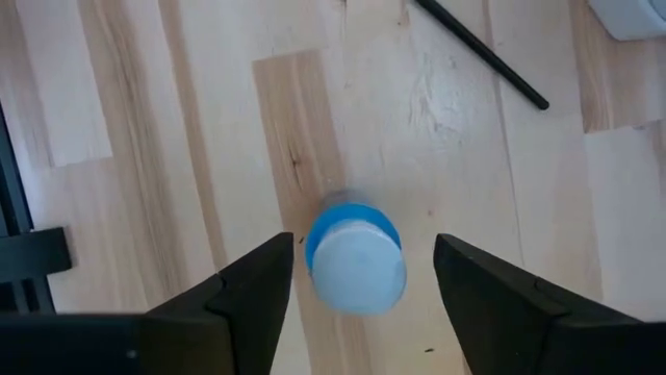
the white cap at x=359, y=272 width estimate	30 mm
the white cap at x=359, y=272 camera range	107 mm
